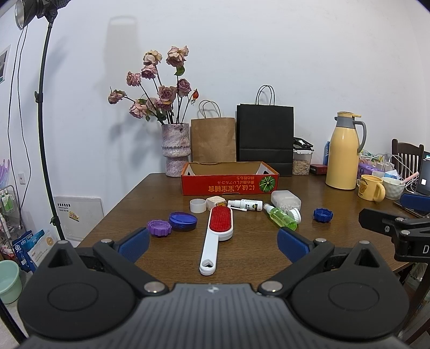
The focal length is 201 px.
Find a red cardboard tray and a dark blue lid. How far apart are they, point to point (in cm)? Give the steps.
Red cardboard tray: pixel (229, 184), depth ≈ 65.4 cm
Dark blue lid: pixel (182, 221), depth ≈ 43.5 cm
Offset in the image plane ≈ 14.2 cm
Depth offset = 65.4 - 43.5 = 21.9 cm
Straight-line distance = √(offset in the image plane² + depth offset²) = √(14.2² + 21.9²) = 26.1 cm
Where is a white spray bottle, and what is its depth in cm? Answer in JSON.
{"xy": [246, 205], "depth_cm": 53.7}
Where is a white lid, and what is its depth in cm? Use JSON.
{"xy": [294, 214], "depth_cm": 44.2}
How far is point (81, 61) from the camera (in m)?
0.815
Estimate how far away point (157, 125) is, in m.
0.939
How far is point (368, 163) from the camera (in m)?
0.841
